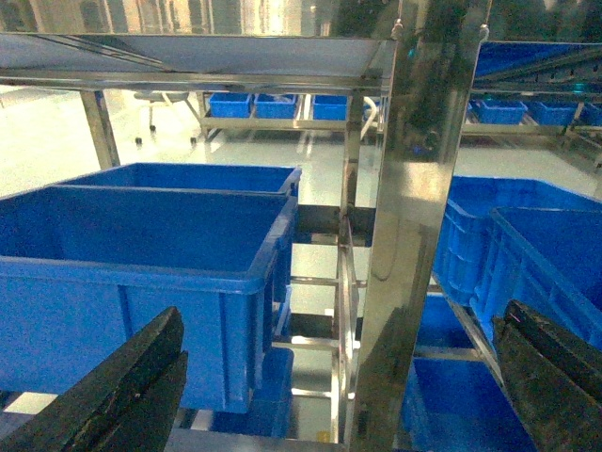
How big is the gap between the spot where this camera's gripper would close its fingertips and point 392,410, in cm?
26.5

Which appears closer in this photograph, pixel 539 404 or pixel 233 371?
pixel 539 404

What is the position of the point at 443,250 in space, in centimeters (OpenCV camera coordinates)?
(25.4, 2.8, 72.4)

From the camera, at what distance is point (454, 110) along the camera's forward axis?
0.179 metres

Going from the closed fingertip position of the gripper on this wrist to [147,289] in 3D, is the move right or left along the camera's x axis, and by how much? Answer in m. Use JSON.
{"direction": "left", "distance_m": 0.170}

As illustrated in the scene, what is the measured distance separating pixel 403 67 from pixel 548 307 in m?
0.333

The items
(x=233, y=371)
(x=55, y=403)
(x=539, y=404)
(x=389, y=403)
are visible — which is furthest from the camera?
(x=233, y=371)

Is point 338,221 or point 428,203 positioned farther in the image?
point 338,221

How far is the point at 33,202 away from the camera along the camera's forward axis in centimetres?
66.6

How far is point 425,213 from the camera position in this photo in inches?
8.32

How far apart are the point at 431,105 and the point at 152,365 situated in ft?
0.530

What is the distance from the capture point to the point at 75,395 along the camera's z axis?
67 millimetres

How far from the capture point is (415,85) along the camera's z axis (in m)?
0.178

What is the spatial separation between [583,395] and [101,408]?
92mm

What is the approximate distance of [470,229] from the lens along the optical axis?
607 mm

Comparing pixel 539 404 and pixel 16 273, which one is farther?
pixel 16 273

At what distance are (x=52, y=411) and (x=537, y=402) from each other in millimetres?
100

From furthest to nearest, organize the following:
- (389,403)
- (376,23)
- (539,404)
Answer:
(389,403)
(376,23)
(539,404)

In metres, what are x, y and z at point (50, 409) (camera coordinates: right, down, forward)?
(-0.045, 0.030, 0.065)

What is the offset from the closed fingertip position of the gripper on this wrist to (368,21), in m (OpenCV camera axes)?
(0.018, -0.121, 0.073)

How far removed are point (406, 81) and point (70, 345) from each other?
43.3cm

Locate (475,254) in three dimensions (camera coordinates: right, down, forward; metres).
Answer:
(0.266, 0.031, 0.610)

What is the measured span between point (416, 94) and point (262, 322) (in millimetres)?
321

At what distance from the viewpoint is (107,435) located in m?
0.067

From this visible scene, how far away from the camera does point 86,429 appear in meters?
0.062

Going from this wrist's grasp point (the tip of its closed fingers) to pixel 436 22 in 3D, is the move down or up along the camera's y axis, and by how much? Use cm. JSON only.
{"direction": "up", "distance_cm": 11.5}

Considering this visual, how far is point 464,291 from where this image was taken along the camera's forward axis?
25.11 inches
